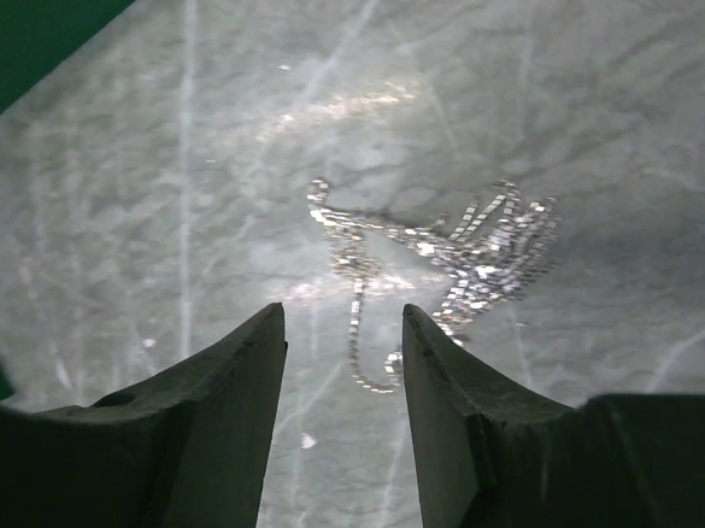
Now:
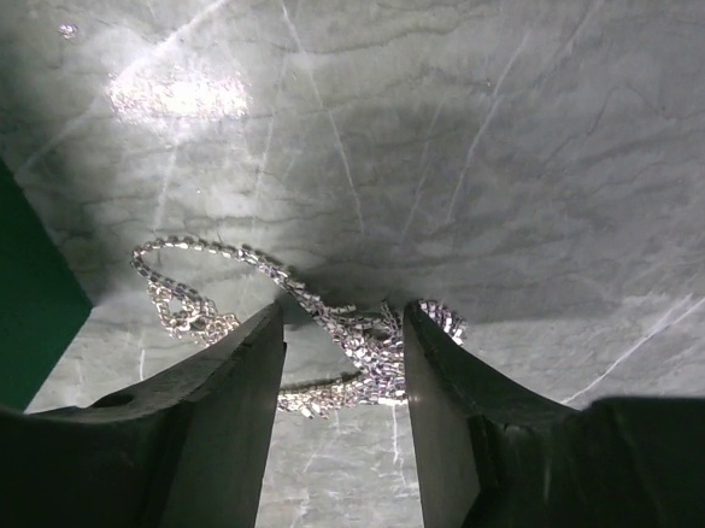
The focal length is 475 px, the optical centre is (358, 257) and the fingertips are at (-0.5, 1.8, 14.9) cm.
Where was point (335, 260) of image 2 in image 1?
[444, 191]
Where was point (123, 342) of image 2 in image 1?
[301, 293]
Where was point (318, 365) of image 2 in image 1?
[432, 291]
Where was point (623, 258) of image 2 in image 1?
[689, 142]
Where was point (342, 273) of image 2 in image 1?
[450, 200]
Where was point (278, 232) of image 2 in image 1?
[403, 173]
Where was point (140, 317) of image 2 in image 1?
[314, 269]
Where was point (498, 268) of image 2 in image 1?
[574, 173]
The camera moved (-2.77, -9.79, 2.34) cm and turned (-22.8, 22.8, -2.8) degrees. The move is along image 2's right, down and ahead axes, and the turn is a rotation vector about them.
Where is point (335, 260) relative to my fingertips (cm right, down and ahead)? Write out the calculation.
In image 1: (444, 191)
Lens distortion: small
Corrected for the turn = (444, 191) rotated by (22.8, -22.8, 2.8) degrees = (257, -29)
Parallax in y = -29 − 260 = -289 px
Pixels from centre = -29 − 257 = -286 px
Depth = (focal length × move down − pixels from centre × move ahead) ÷ parallax = (475 × (-9.79) − (-286) × 2.34) ÷ (-289) = (-4650.25 − (-669.24)) ÷ (-289) = -3981.01 ÷ (-289) = 13.8 cm
Right of the camera = (x − centre x) × depth ÷ focal length = (335 − 358) × 13.8 ÷ 475 = -0.7 cm
Down from the camera = (y − centre y) × depth ÷ focal length = (260 − 257) × 13.8 ÷ 475 = 0.1 cm
Offset = (right, down, depth) − fingertips = (-0.7, 0.1, 13.8) − (-0.5, 1.8, 14.9) = (-0.2, -1.7, -1.1) cm
Would closing now pinch that exact spot? no
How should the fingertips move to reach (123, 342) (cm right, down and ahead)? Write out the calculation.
In image 1: (301, 293)
Lens distortion: small
Corrected for the turn = (301, 293) rotated by (22.8, -22.8, 2.8) degrees = (78, 77)
Parallax in y = 77 − 342 = -265 px
Pixels from centre = 77 − 257 = -180 px
Depth = (focal length × move down − pixels from centre × move ahead) ÷ parallax = (475 × (-9.79) − (-180) × 2.34) ÷ (-265) = (-4650.25 − (-421.2)) ÷ (-265) = -4229.05 ÷ (-265) = 16.0 cm
Right of the camera = (x − centre x) × depth ÷ focal length = (123 − 358) × 16.0 ÷ 475 = -7.9 cm
Down from the camera = (y − centre y) × depth ÷ focal length = (342 − 257) × 16.0 ÷ 475 = 2.9 cm
Offset = (right, down, depth) − fingertips = (-7.9, 2.9, 16.0) − (-0.5, 1.8, 14.9) = (-7.4, 1.1, 1.1) cm
Would closing now pinch that exact spot? no
